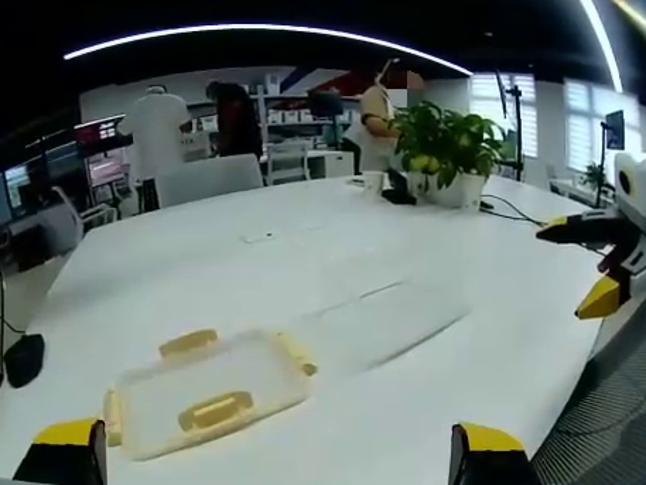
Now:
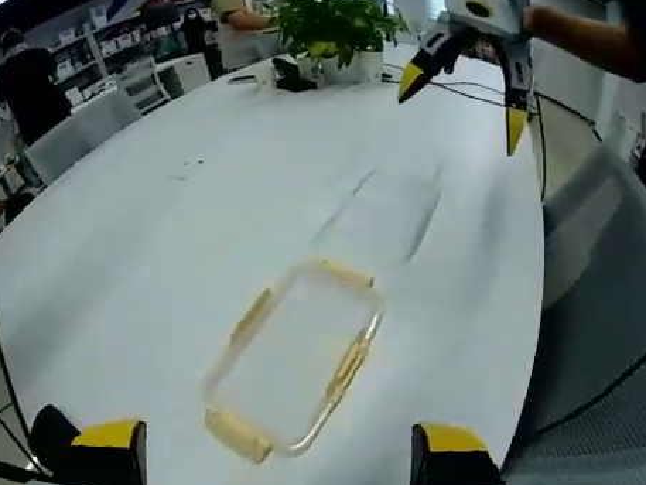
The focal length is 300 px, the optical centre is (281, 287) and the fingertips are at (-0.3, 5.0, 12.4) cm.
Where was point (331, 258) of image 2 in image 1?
[291, 335]
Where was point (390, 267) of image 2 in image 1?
[345, 368]
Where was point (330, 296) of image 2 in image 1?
[265, 365]
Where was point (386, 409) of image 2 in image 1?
[234, 471]
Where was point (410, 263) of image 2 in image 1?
[368, 371]
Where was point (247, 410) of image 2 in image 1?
[134, 410]
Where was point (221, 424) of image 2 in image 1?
[109, 402]
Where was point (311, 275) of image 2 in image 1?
[266, 343]
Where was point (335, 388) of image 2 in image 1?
[193, 425]
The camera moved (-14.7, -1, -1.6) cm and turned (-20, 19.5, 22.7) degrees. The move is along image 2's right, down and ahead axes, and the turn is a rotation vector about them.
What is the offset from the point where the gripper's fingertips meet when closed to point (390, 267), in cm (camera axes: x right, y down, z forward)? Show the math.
Same point in image 1: (345, 368)
Lens distortion: small
Corrected for the turn = (345, 368) rotated by (20, -19.5, -22.7) degrees = (248, 253)
Parallax in x = 248 - 390 = -142 px
Pixels from centre = 248 - 281 = -33 px
Depth = (focal length · move right - pixels from centre · move ahead) / parallax = (300 · (-14.7) - (-33) · (-1.6)) / (-142) = (-4410 - 52.8) / (-142) = -4462.8 / (-142) = 31.4 cm
Right of the camera ≈ 12.0 cm
Down from the camera ≈ -2.1 cm
Offset = (right, down, depth) - fingertips = (12.0, -2.1, 31.4) - (-0.3, 5.0, 12.4) = (12.3, -7.1, 19.0) cm
If I closed now, would that point be between the fingertips? no
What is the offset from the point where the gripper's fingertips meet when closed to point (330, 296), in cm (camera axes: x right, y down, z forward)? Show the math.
Same point in image 1: (265, 365)
Lens distortion: small
Corrected for the turn = (265, 365) rotated by (20, -19.5, -22.7) degrees = (173, 283)
Parallax in x = 173 - 330 = -157 px
Pixels from centre = 173 - 281 = -108 px
Depth = (focal length · move right - pixels from centre · move ahead) / parallax = (300 · (-14.7) - (-108) · (-1.6)) / (-157) = (-4410 - 172.8) / (-157) = -4582.8 / (-157) = 29.2 cm
Right of the camera = (x - centre x) · depth / focal length = (330 - 281) · 29.2 / 300 = 4.8 cm
Down from the camera = (y - centre y) · depth / focal length = (296 - 287) · 29.2 / 300 = 0.9 cm
Offset = (right, down, depth) - fingertips = (4.8, 0.9, 29.2) - (-0.3, 5.0, 12.4) = (5.1, -4.1, 16.8) cm
If I closed now, would that point be between the fingertips? no
